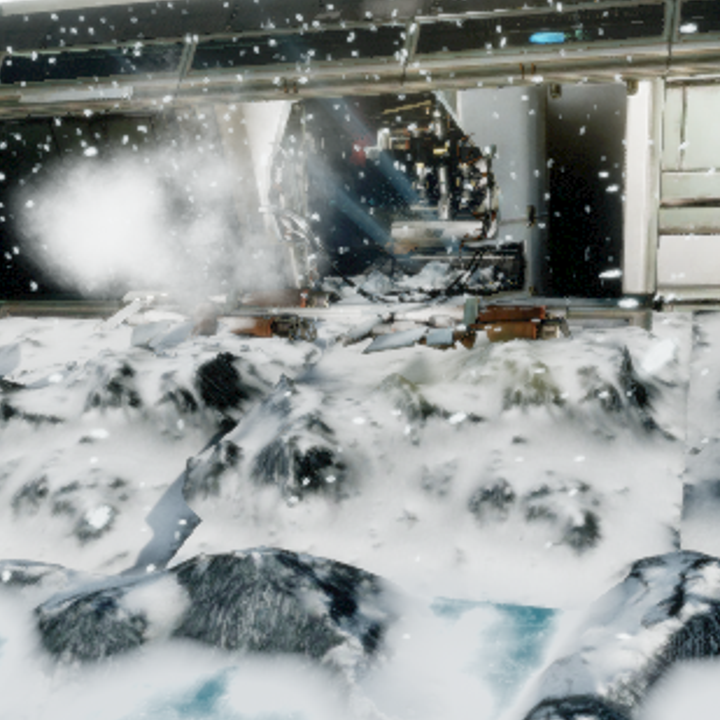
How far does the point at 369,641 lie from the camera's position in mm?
5778

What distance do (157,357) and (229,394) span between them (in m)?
1.16

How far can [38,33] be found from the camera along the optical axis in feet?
51.8

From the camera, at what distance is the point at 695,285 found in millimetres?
10075

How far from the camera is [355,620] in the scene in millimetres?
5979

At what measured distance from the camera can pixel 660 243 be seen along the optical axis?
10113 mm

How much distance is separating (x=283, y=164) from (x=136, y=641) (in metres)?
7.05

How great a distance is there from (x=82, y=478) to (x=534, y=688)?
543 cm

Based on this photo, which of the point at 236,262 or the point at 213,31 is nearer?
the point at 236,262

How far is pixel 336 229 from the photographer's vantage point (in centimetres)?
1918

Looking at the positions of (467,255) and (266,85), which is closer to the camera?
(266,85)

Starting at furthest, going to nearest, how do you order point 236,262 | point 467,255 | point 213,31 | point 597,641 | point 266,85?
point 467,255
point 213,31
point 236,262
point 266,85
point 597,641

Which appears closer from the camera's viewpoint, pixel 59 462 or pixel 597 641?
pixel 597 641

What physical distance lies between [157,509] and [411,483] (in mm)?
2690

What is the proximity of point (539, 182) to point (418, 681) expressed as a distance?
733cm

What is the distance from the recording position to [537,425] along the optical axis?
25.5ft

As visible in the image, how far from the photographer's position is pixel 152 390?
30.9 ft

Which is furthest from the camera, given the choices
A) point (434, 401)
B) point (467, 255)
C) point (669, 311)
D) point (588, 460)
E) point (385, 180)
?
point (385, 180)

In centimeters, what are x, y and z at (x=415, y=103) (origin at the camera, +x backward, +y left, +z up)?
(-1874, -146, 576)

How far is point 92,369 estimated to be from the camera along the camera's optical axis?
32.1 feet

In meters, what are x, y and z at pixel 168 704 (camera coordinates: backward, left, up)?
(-5.90, 1.51, -2.75)

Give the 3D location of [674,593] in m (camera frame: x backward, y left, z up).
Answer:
(-5.48, -2.53, -1.86)

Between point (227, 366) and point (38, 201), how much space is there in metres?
6.01
